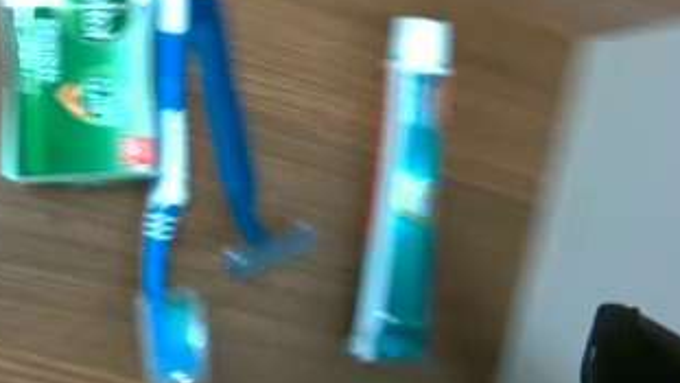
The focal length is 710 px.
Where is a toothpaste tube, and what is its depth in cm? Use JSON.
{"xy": [390, 338], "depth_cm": 29.5}
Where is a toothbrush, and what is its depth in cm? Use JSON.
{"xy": [171, 314], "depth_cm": 27.5}
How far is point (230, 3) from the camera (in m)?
0.30
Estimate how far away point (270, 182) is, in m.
0.30
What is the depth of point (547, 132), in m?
0.33
